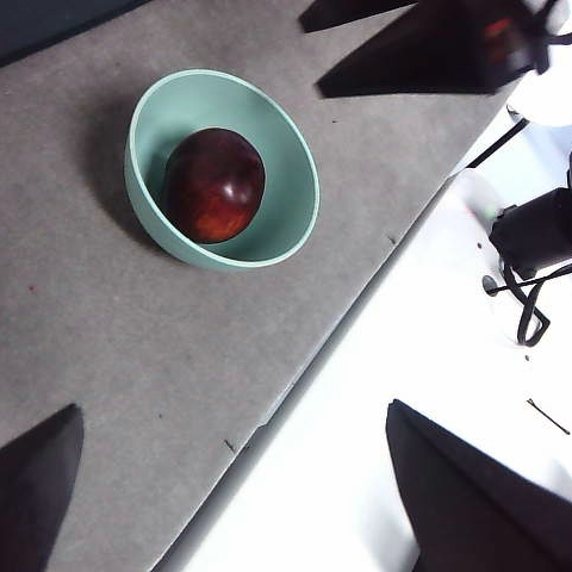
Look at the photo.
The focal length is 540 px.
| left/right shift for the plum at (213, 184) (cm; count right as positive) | -1.3 |
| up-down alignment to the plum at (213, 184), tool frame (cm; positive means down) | -2.0 |
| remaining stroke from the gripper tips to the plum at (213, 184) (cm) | 19.1 |
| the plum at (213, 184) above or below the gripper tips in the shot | above |
